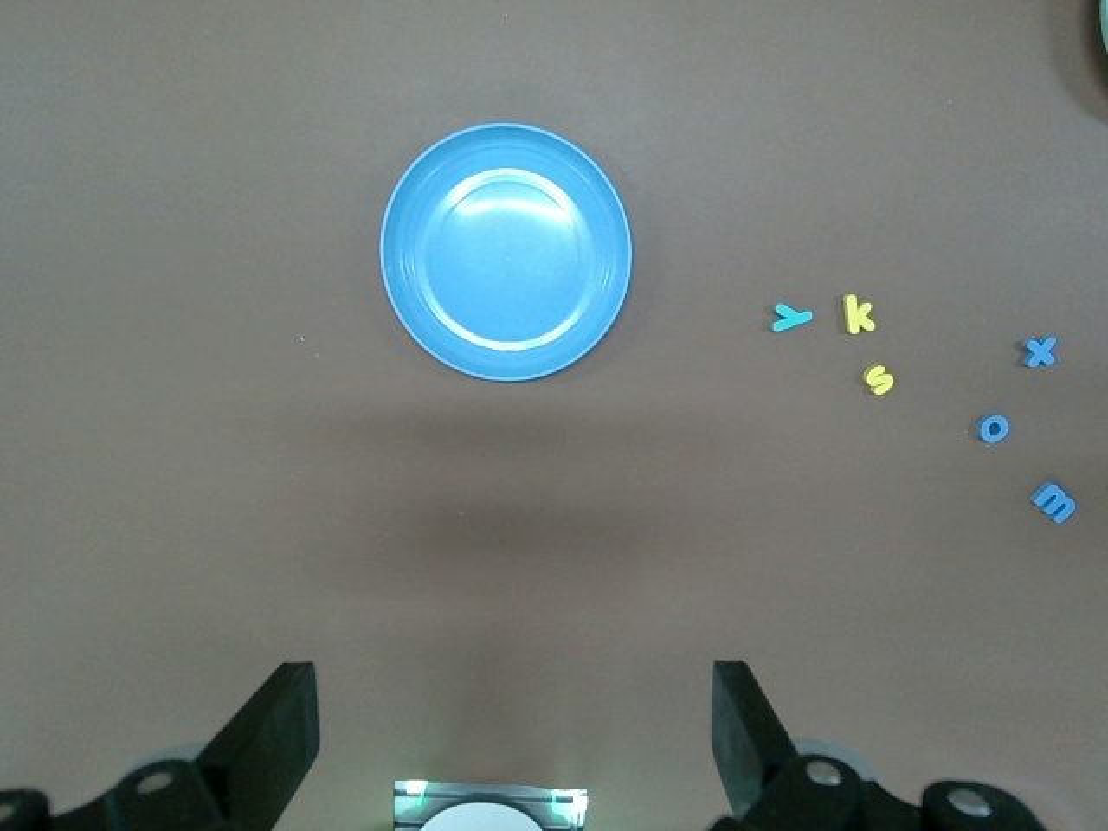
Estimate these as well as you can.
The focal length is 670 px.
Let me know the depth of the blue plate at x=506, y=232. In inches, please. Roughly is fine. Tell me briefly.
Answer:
It's about 21in away.
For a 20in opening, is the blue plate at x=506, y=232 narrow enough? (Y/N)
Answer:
Y
